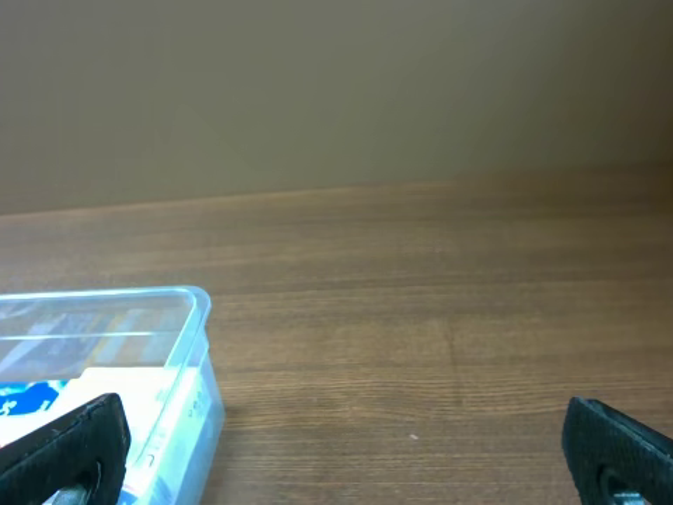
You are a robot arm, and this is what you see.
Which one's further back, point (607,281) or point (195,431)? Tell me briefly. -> Looks like point (607,281).
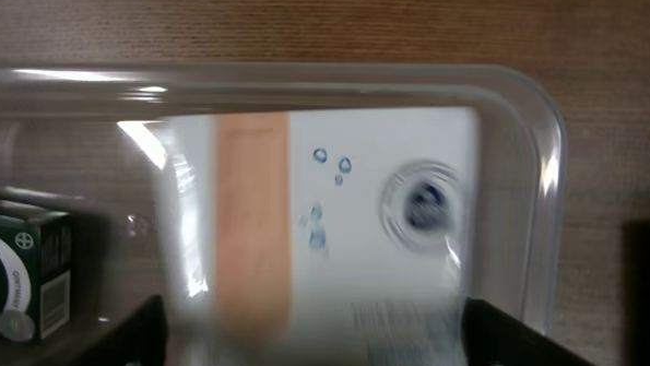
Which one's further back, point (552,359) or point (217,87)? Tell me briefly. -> Looks like point (217,87).
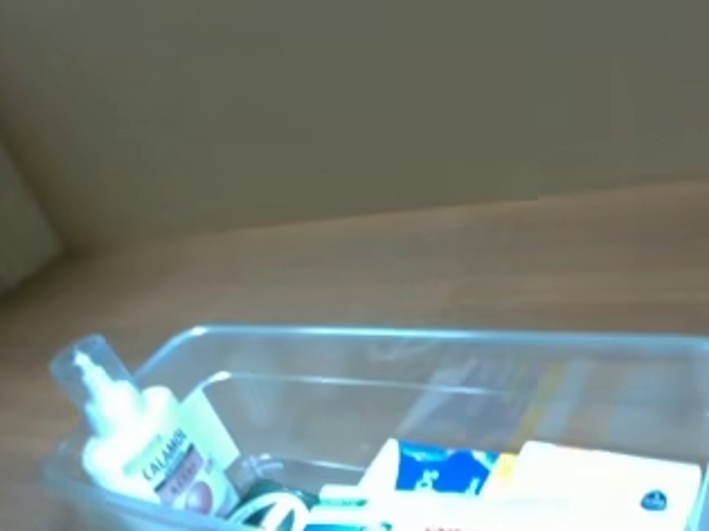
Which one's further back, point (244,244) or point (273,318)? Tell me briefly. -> Looks like point (244,244).
